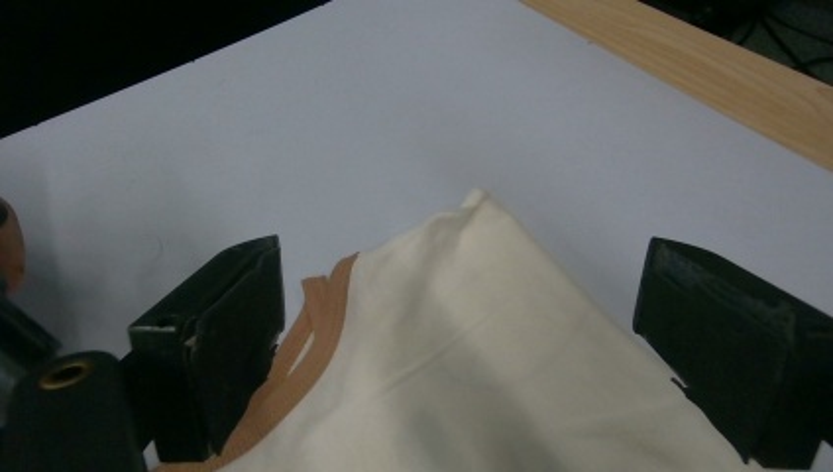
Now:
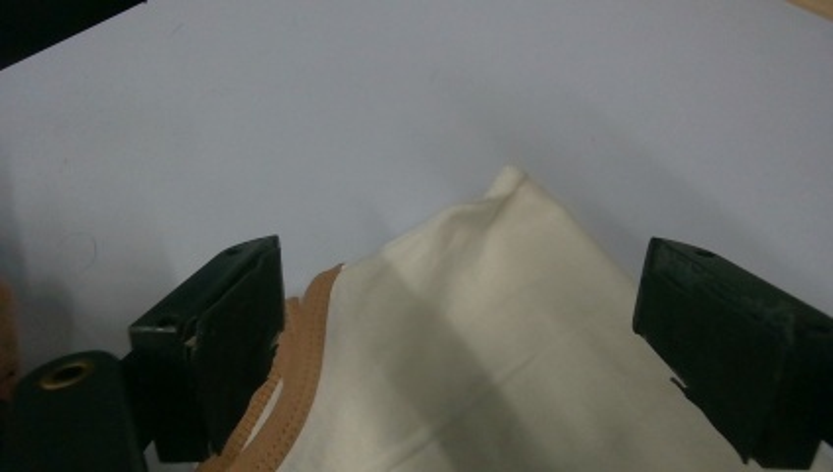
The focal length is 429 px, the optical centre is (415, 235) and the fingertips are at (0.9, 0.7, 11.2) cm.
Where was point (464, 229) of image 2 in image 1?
[445, 229]
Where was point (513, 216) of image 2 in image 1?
[479, 222]
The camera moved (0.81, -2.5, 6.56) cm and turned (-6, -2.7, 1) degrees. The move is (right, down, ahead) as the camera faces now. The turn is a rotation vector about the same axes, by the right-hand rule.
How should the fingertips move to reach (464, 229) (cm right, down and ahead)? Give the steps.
Match in image 1: (445, 229)
Lens distortion: small
Without the rotation = (445, 229) rotated by (6, 2.7, -1) degrees = (465, 183)
Shift in y = 183 - 229 = -46 px
Pixels from centre = 183 - 235 = -52 px
Depth = (focal length * move down - pixels from centre * move ahead) / shift = (429 * (-2.5) - (-52) * 6.56) / (-46) = (-1072.5 - (-341.12)) / (-46) = -731.38 / (-46) = 15.9 cm
Right of the camera = (x - centre x) * depth / focal length = (464 - 415) * 15.9 / 429 = 1.8 cm
Down from the camera = (y - centre y) * depth / focal length = (229 - 235) * 15.9 / 429 = -0.2 cm
From the fingertips = (right, down, depth) - fingertips = (1.8, -0.2, 15.9) - (0.9, 0.7, 11.2) = (0.9, -0.9, 4.7) cm
Between the fingers? no
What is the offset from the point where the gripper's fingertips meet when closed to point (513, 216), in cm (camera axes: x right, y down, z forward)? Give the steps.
Match in image 1: (479, 222)
Lens distortion: small
Without the rotation = (479, 222) rotated by (6, 2.7, -1) degrees = (500, 175)
Shift in y = 175 - 216 = -41 px
Pixels from centre = 175 - 235 = -60 px
Depth = (focal length * move down - pixels from centre * move ahead) / shift = (429 * (-2.5) - (-60) * 6.56) / (-41) = (-1072.5 - (-393.6)) / (-41) = -678.9 / (-41) = 16.6 cm
Right of the camera = (x - centre x) * depth / focal length = (513 - 415) * 16.6 / 429 = 3.8 cm
Down from the camera = (y - centre y) * depth / focal length = (216 - 235) * 16.6 / 429 = -0.7 cm
From the fingertips = (right, down, depth) - fingertips = (3.8, -0.7, 16.6) - (0.9, 0.7, 11.2) = (2.9, -1.4, 5.4) cm
Between the fingers? no
